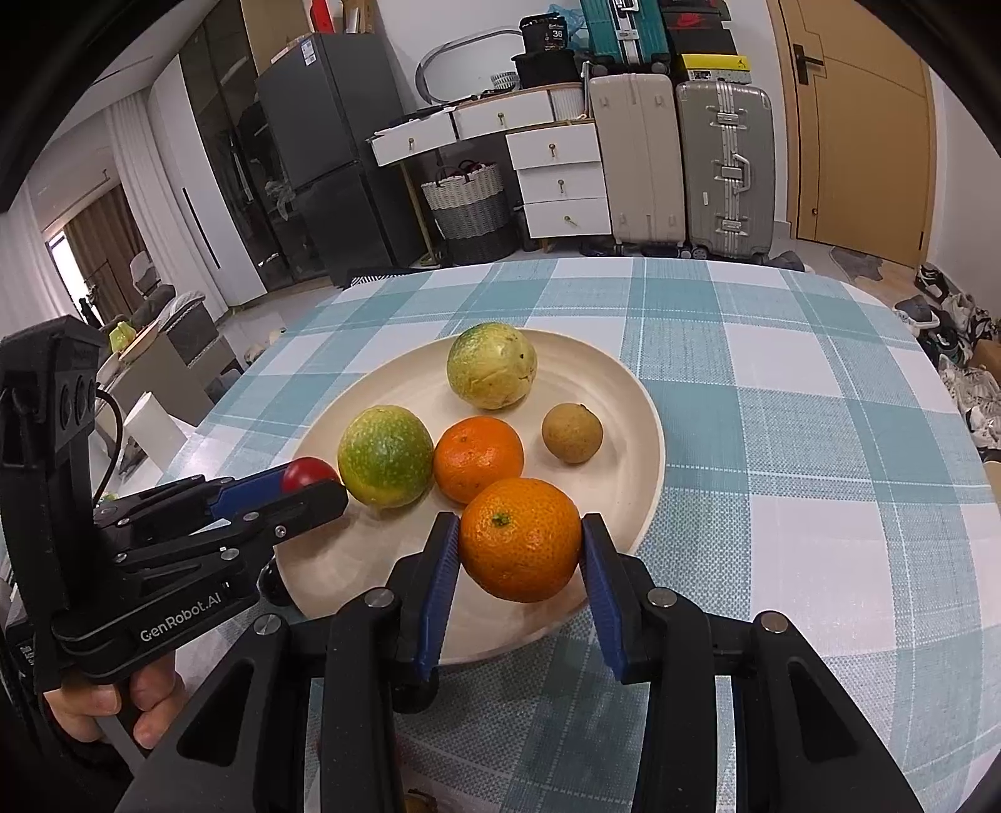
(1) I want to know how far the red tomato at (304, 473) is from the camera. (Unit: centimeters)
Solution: 16.2 centimeters.
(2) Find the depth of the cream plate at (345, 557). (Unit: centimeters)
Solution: 17.1 centimeters.
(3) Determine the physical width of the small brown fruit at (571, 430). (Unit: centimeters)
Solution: 2.8 centimeters.
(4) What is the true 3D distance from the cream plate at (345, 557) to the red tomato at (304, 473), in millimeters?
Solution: 47 millimeters.
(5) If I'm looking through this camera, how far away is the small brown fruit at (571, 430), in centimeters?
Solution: 17.0 centimeters.
